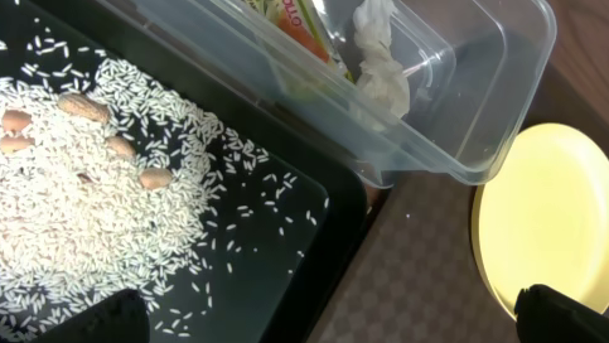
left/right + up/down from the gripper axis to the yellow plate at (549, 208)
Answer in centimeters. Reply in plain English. Aligning the claw with the yellow plate at (549, 208) in the gripper frame takes 20.5 cm right and 13.1 cm down.
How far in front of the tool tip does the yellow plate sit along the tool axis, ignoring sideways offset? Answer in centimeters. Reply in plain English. Depth-wise, along the approach, the yellow plate lies in front of the fingers by 25.3 cm.
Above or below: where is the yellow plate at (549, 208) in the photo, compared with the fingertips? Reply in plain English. In the photo, the yellow plate at (549, 208) is above the fingertips.
